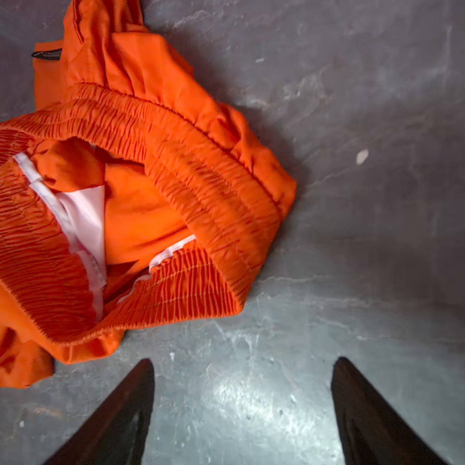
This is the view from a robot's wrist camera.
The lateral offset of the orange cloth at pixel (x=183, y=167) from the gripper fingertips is 3.5 cm to the left.
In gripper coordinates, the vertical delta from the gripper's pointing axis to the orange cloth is 4.2 cm up.
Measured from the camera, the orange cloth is 17.4 cm away.
